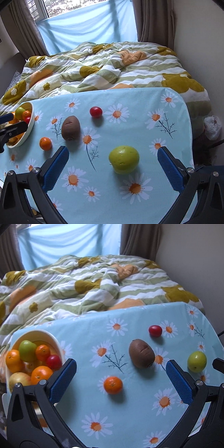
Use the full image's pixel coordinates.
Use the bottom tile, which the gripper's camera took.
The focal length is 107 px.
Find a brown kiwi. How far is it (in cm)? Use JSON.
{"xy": [141, 353], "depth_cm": 20.1}
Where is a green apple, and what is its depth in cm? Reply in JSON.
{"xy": [196, 361], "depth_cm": 19.0}
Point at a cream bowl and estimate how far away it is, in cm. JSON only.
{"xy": [55, 341], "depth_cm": 19.2}
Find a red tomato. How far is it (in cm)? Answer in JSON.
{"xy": [155, 331], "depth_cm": 25.0}
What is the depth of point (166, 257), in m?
0.90
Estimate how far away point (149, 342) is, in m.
0.26
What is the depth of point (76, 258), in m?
0.83
